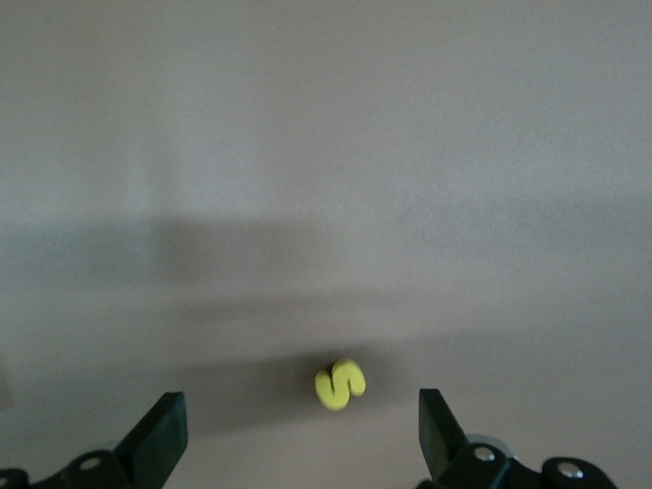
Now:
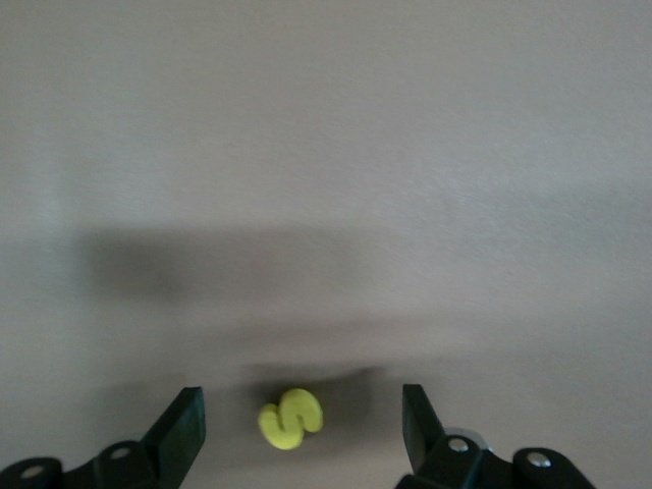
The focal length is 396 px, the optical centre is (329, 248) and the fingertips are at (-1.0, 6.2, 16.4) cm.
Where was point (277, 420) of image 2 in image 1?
[330, 384]
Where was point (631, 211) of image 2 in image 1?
[622, 218]
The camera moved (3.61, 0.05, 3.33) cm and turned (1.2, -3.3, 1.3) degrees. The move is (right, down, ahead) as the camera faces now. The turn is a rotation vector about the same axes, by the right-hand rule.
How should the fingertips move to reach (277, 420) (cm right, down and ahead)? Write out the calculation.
Same point in image 1: (330, 384)
Lens distortion: small
With the camera's turn undone = (330, 384) rotated by (-1.2, 3.3, -1.3) degrees = (356, 393)
Parallax in x = 356 - 277 = 79 px
Pixels from centre = 356 - 329 = 27 px
Depth = (focal length * move right - pixels from centre * move ahead) / parallax = (396 * 3.61 - 27 * 3.33) / 79 = (1429.56 - 89.91) / 79 = 1339.65 / 79 = 17.0 cm
Right of the camera = (x - centre x) * depth / focal length = (277 - 329) * 17.0 / 396 = -2.2 cm
Down from the camera = (y - centre y) * depth / focal length = (420 - 248) * 17.0 / 396 = 7.4 cm
Offset = (right, down, depth) - fingertips = (-2.2, 7.4, 17.0) - (-1.0, 6.2, 16.4) = (-1.2, 1.2, 0.6) cm
If I closed now, would that point be between the fingertips? maybe
